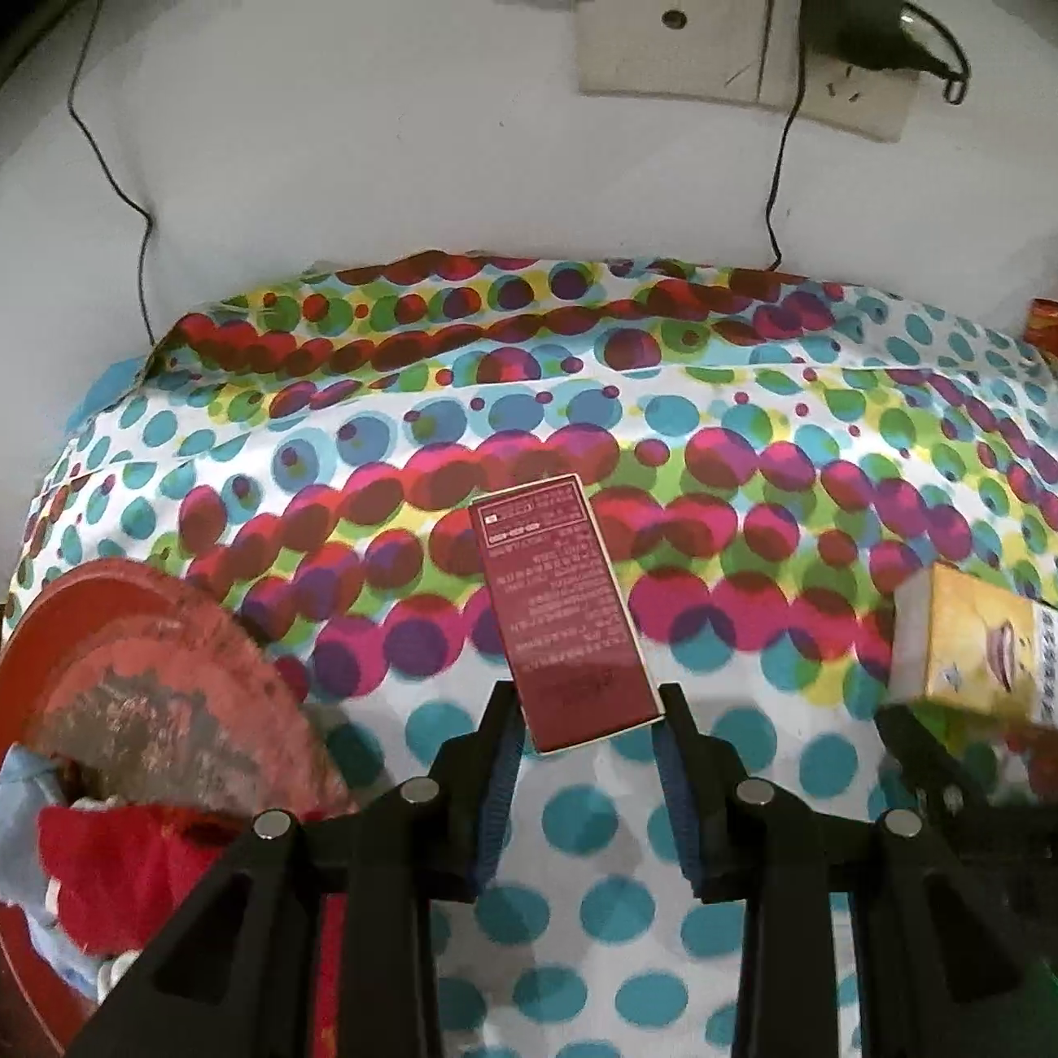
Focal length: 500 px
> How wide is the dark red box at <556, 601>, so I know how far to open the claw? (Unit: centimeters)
It measures about 2.8 centimetres.
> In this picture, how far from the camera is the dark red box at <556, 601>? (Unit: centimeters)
11.0 centimetres or so.
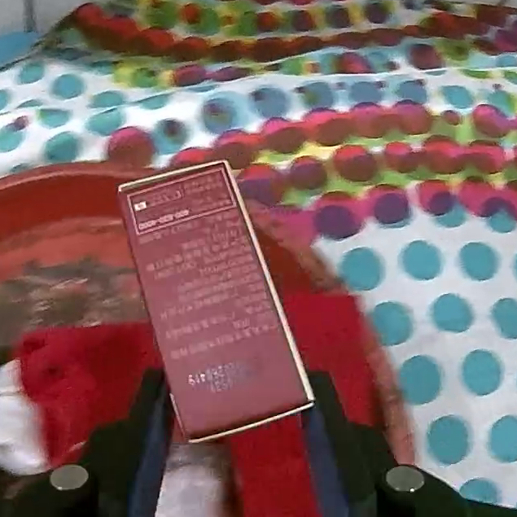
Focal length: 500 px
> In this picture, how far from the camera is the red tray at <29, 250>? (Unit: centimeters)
28.6 centimetres or so.
